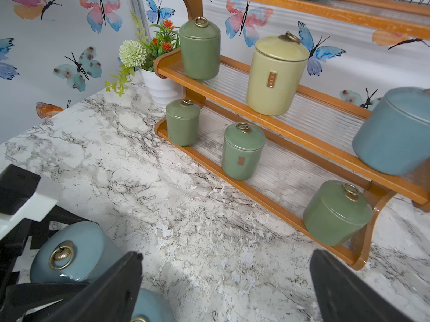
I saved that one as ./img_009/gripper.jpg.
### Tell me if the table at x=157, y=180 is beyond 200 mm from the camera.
yes

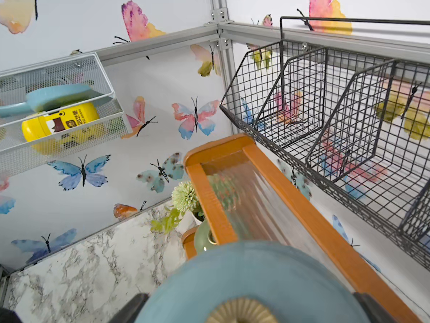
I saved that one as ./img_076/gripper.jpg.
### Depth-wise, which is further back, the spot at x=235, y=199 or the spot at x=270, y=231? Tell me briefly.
Probably the spot at x=235, y=199.

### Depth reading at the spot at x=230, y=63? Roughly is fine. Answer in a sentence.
It's roughly 697 mm from the lens.

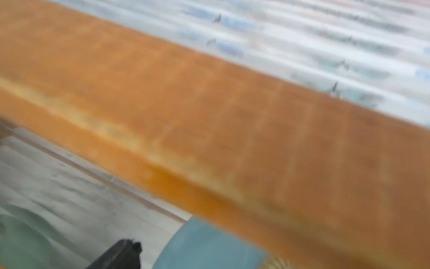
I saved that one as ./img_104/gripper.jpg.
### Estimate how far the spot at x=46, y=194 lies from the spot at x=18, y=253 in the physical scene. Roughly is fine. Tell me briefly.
Looks like 163 mm.

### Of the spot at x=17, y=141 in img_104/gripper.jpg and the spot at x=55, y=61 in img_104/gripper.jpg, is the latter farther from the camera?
no

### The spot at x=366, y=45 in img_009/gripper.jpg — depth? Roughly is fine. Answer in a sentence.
The camera is 417 mm from the spot at x=366, y=45 in img_009/gripper.jpg.

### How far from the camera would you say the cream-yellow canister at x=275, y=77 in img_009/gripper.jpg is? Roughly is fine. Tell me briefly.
Roughly 249 mm from the viewpoint.

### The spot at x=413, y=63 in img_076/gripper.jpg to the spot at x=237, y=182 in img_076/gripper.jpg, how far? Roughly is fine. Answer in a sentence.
The distance is about 237 mm.

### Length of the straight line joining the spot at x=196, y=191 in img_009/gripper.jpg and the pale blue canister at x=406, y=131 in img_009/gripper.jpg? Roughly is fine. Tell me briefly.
About 330 mm apart.

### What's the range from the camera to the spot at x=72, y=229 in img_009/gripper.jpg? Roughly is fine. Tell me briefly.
245 mm or so.

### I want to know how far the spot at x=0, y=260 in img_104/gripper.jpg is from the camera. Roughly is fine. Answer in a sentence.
I'd say 217 mm.

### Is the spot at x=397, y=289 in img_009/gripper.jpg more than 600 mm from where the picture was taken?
no

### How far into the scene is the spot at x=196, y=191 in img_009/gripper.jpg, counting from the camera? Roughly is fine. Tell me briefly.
387 mm from the camera.

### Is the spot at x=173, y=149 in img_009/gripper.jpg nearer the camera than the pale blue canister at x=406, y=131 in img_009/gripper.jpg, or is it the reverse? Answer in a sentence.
I'd say the pale blue canister at x=406, y=131 in img_009/gripper.jpg.

